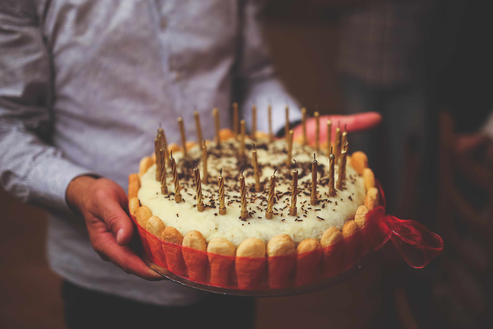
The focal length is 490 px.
farther from camera: the glass cake plate or the birthday cake at <251, 195>?
the birthday cake
Please tell me the depth of the gold candle at <294, 192> as seen from the camera.
That's 52.6 cm.
From the camera's point of view, is the cream topping or the spot at pixel <185, 2> farther away?
The spot at pixel <185, 2>, I'd say.
Kindly provide the distance between the birthday cake at <251, 195> and the sheer red fabric at <295, 264>.
10.8 cm or so.
